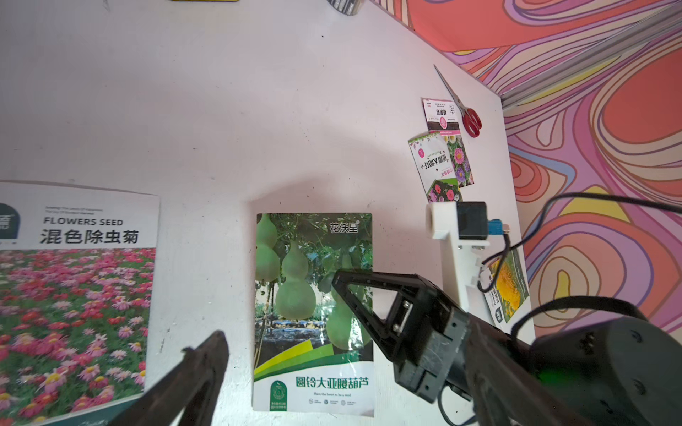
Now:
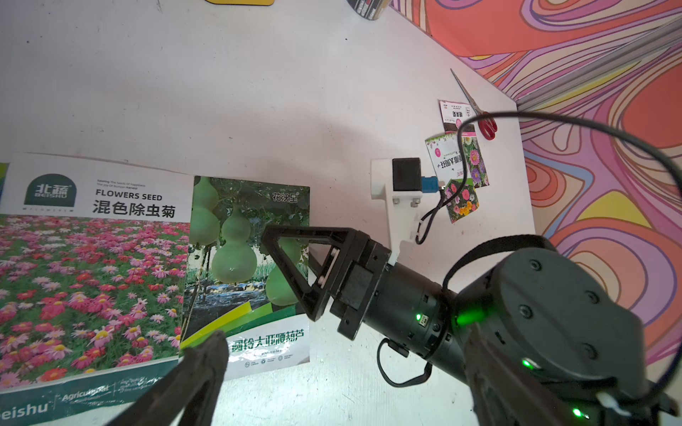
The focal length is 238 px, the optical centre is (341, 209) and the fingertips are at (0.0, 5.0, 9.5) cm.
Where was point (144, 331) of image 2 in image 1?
[103, 370]
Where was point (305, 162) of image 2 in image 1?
[282, 171]
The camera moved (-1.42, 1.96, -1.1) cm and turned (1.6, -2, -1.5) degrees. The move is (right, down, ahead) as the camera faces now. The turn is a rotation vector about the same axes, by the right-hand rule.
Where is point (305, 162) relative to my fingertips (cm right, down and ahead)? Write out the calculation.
Match in image 1: (282, 171)
Lens distortion: small
Corrected for the turn = (282, 171) rotated by (-1.6, 2, 1.5) degrees = (292, 177)
Shift in y = 177 - 162 = 15 px
Pixels from centre = 177 - 209 = -32 px
Depth = (focal length × move down - pixels from centre × move ahead) / shift = (238 × 1.96 - (-32) × (-1.1)) / 15 = (466.48 - 35.2) / 15 = 431.28 / 15 = 28.8 cm
Right of the camera ≈ -4.4 cm
Down from the camera ≈ -5.3 cm
From the fingertips = (right, down, depth) - fingertips = (-4.4, -5.3, 28.8) - (0.0, 5.0, 9.5) = (-4.4, -10.3, 19.3) cm
Would the fingertips close on that exact spot? no
